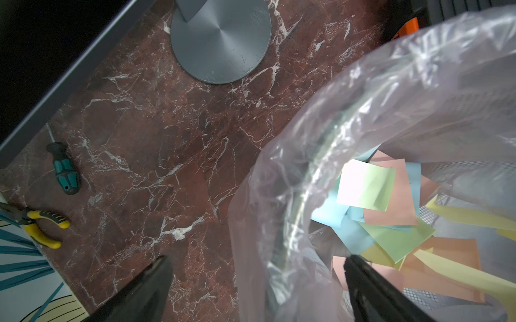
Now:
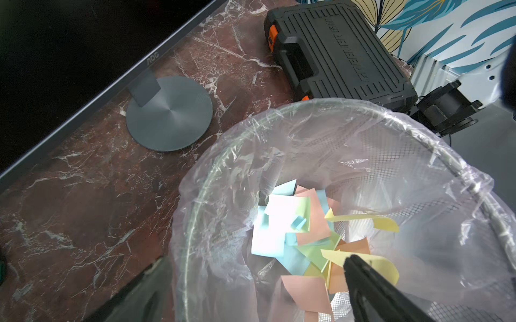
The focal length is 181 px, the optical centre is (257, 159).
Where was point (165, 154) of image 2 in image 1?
[213, 87]
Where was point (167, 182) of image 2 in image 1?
[214, 120]
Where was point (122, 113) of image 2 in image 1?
[166, 29]
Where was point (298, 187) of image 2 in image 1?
[378, 152]
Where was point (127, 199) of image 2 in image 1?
[174, 132]
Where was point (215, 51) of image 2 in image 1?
out of view
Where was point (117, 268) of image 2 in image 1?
[167, 196]
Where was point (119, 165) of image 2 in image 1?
[165, 94]
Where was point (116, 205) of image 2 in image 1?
[164, 137]
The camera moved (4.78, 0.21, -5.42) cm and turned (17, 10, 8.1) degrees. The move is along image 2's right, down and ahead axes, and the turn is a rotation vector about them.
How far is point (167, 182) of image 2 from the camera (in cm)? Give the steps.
Match in image 1: (214, 120)
Lens distortion: small
With the camera's turn undone = (214, 120) rotated by (-17, -10, -8.1) degrees = (178, 183)
Disparity in x = 178 - 167 = 11 px
Pixels from centre = 178 - 257 = -79 px
Depth = (focal length * move right - pixels from centre * move ahead) / disparity = (181 * 4.78 - (-79) * (-5.42)) / 11 = (865.18 - 428.18) / 11 = 437 / 11 = 39.7 cm
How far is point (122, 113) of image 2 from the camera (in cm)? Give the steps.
Match in image 1: (166, 29)
Lens distortion: small, but non-square pixels can throw off triangulation
Depth by eye ≈ 43.6 cm
